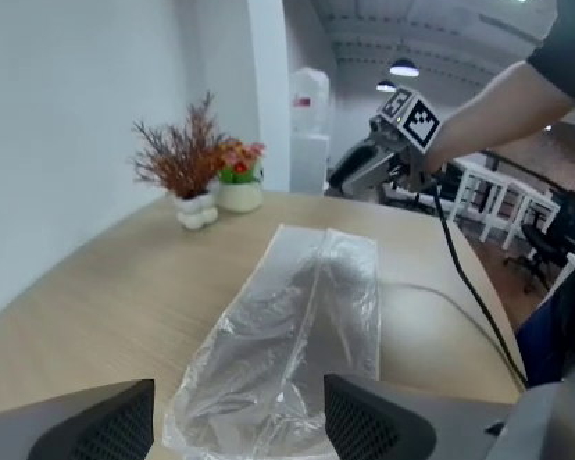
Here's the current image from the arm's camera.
Depth of the surface at [71, 193] from the viewer?
The surface at [71, 193] sits about 41.7cm away.
Depth of the surface at [257, 111] from the viewer?
The surface at [257, 111] sits about 99.1cm away.
Depth of the surface at [290, 377] from the viewer?
The surface at [290, 377] sits about 20.6cm away.
Depth of the surface at [388, 131] from the viewer?
The surface at [388, 131] sits about 32.8cm away.
Depth of the surface at [359, 288] from the viewer?
The surface at [359, 288] sits about 34.6cm away.
Depth of the surface at [215, 298] from the viewer?
The surface at [215, 298] sits about 30.9cm away.
From where this photo was taken, how far away is the surface at [365, 239]?
That's 48.5cm.
